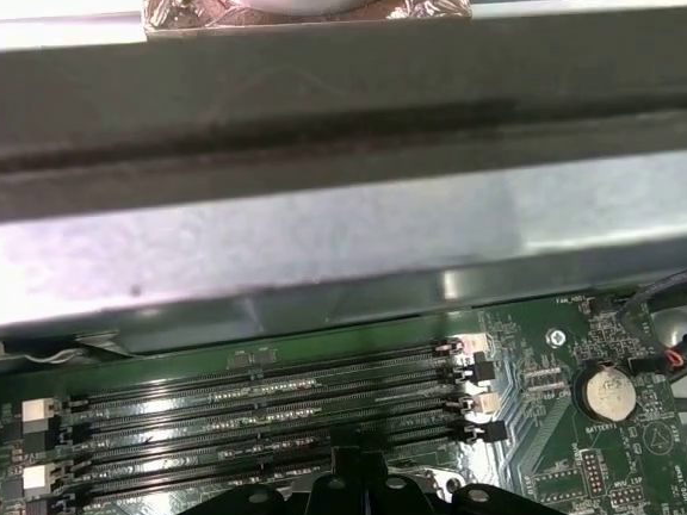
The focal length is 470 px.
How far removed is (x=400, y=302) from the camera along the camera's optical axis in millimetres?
156

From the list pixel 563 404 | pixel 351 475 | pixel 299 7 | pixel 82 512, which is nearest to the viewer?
pixel 351 475

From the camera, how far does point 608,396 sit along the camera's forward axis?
182 mm

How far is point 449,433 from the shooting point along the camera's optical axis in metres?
0.176

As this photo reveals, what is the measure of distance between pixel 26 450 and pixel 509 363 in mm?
173

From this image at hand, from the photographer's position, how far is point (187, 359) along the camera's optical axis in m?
0.173

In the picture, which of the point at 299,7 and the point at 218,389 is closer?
the point at 218,389

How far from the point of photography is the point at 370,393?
0.176 m

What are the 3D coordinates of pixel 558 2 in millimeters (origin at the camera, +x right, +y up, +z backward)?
(115, 136, -256)

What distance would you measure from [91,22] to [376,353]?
20.9 centimetres

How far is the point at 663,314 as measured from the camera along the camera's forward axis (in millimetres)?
216

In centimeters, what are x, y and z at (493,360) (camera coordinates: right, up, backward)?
(5.9, -4.1, -18.6)

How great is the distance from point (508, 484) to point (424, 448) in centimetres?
3.5

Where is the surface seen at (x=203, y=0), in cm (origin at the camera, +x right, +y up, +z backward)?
(-6.7, 12.3, -22.6)

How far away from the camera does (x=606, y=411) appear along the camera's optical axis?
0.591 feet

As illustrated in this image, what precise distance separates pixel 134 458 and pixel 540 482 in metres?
0.150

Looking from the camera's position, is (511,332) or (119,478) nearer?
(119,478)

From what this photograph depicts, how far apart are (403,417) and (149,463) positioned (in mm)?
93

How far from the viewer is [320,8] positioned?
0.227 meters

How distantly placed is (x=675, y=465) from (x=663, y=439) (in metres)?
0.010

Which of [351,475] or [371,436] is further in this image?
[371,436]

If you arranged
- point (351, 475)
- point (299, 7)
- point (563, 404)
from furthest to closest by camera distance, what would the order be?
1. point (299, 7)
2. point (563, 404)
3. point (351, 475)

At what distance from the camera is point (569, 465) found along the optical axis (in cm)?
18.0
